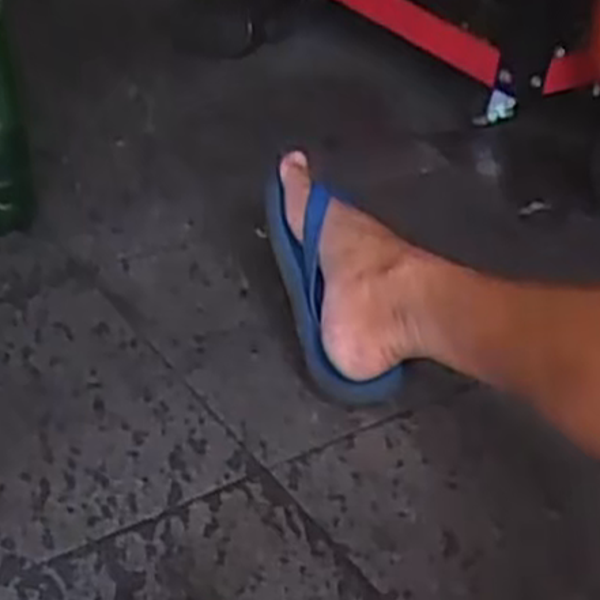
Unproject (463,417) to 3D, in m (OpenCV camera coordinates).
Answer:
(0.129, 0.092, 0.811)

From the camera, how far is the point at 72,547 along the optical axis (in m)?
0.67

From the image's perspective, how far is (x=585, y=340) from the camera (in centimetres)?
63.3

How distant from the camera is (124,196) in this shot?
1.06 meters

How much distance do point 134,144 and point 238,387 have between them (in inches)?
17.33

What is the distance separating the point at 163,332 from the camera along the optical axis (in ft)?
2.87

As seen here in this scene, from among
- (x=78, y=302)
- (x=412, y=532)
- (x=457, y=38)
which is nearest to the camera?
(x=412, y=532)

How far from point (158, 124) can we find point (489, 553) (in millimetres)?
698

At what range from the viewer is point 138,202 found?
1056 mm

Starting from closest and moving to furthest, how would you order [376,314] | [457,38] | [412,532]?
[412,532] → [376,314] → [457,38]

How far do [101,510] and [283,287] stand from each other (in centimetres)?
29.5

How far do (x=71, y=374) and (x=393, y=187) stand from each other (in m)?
0.43

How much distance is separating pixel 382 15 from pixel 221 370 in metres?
0.70

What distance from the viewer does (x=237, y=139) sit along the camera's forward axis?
1137mm

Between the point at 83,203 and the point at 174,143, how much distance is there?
173 millimetres

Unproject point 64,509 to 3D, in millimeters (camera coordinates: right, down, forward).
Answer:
(-163, 145, 699)

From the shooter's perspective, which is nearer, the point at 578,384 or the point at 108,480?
the point at 578,384

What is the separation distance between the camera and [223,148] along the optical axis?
1134mm

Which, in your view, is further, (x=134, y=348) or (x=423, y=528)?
(x=134, y=348)

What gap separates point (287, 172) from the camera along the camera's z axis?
91.8cm

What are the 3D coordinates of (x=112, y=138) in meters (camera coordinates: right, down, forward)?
(-0.213, -0.183, 1.175)

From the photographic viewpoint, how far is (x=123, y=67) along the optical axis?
131.5cm
